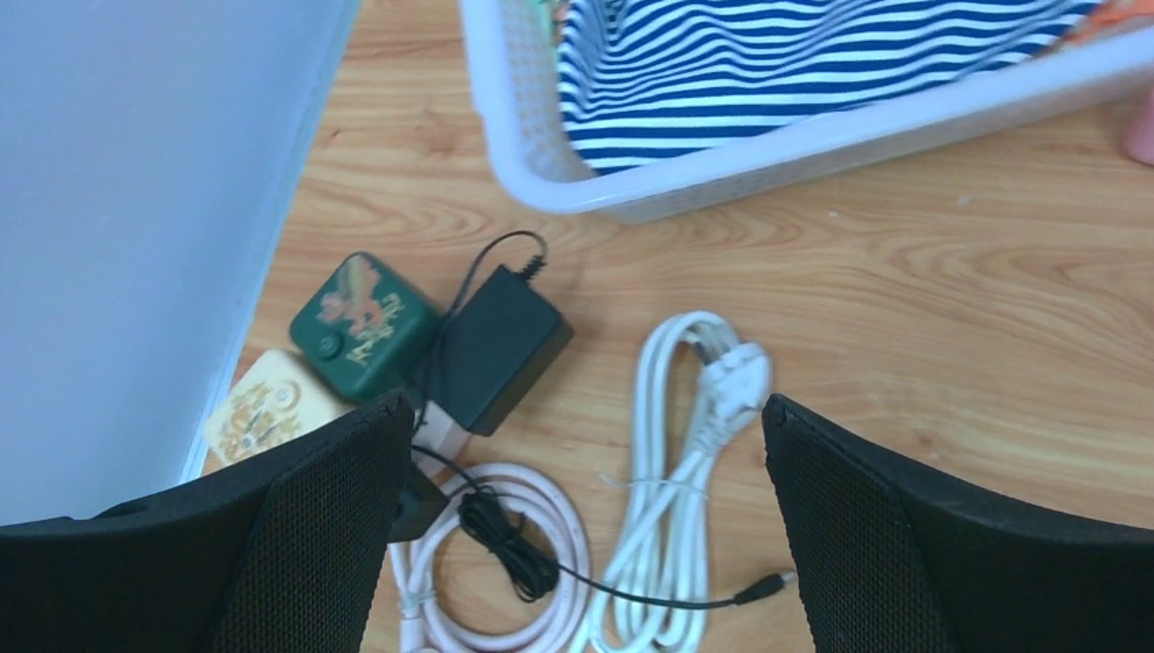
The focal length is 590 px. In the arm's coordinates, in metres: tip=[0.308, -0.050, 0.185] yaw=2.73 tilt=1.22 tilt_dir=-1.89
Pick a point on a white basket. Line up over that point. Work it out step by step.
White basket: pixel (1055, 85)
Where the gripper would land: (659, 470)
Offset right in the picture ≈ 0.157 m
Offset up in the picture ≈ 0.125 m
Picture right, in the arm's axes = (cos(yaw), sin(yaw)) = (cos(2.73), sin(2.73)) = (-0.916, 0.400)
Picture up, in the arm's axes = (-sin(yaw), cos(yaw)) = (-0.400, -0.916)
Move = offset right * picture right + offset up * picture up = 0.157 * (-0.916, 0.400) + 0.125 * (-0.400, -0.916) = (-0.194, -0.052) m
New position = tip + move = (0.308, -0.050) + (-0.194, -0.052) = (0.114, -0.102) m
Length of the move = sqrt((-0.194)^2 + (-0.052)^2) = 0.201 m
Already lined up (within 0.02 m)? 0.201 >= 0.02, so no
